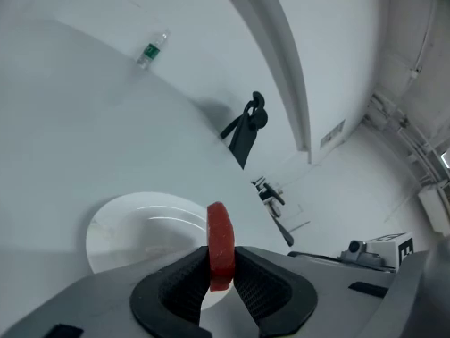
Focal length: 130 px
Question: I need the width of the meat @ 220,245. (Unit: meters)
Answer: 0.019 meters

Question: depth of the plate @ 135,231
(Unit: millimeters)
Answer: 95 millimeters

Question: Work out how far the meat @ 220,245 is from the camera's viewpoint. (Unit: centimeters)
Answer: 9.1 centimeters

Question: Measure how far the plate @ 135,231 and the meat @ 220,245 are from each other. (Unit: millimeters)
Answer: 69 millimeters

